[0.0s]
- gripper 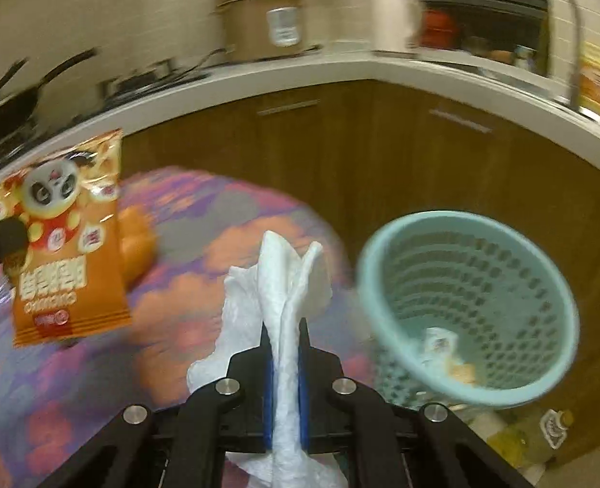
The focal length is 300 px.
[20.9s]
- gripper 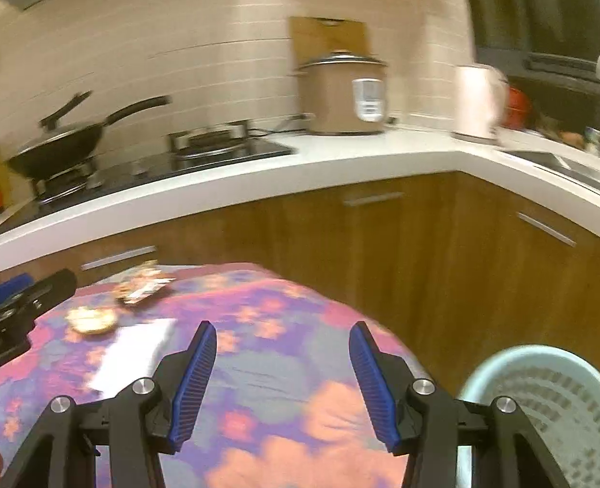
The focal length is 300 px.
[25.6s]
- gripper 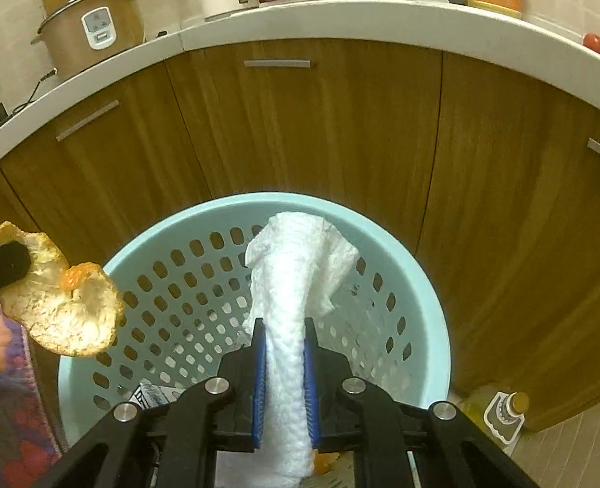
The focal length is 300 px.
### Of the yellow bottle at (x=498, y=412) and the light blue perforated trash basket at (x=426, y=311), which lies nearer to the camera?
light blue perforated trash basket

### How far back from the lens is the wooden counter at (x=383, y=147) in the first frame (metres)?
0.754

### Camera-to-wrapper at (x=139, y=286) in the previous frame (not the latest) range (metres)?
0.343

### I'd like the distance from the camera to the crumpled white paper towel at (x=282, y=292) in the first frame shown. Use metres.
0.110

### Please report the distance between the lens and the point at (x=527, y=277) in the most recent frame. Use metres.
0.325

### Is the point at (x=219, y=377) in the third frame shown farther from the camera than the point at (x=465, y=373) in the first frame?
no

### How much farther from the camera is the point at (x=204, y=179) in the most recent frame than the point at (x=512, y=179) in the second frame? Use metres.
0.238

